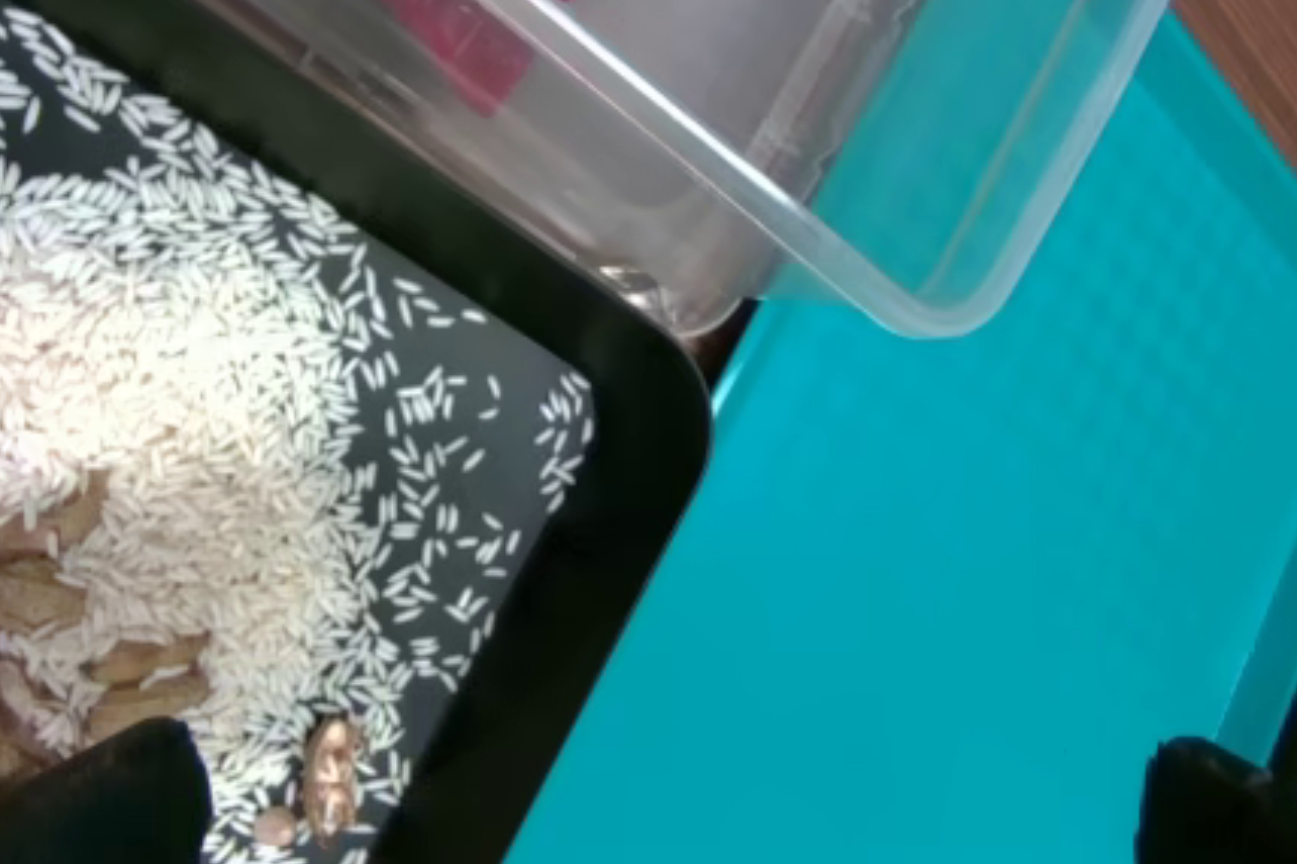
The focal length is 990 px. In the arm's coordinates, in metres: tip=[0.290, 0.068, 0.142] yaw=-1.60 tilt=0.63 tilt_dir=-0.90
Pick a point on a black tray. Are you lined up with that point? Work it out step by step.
Black tray: pixel (304, 116)
Going straight down, the gripper lands at: (355, 527)
Gap right in the image ~ -0.015 m
Gap up in the image ~ 0.086 m
Image right, in the arm's axes = (cos(yaw), sin(yaw)) = (cos(-1.60), sin(-1.60)) = (-0.029, -1.000)
Image up, in the arm's axes = (-sin(yaw), cos(yaw)) = (1.000, -0.029)
Move = gap right * image right + gap up * image up = -0.015 * (-0.029, -1.000) + 0.086 * (1.000, -0.029) = (0.086, 0.013) m
New position = tip + move = (0.290, 0.068) + (0.086, 0.013) = (0.376, 0.081) m
Length of the move = sqrt(0.086**2 + 0.013**2) = 0.087 m
Lined up (within 0.02 m)? 0.087 >= 0.02, so no
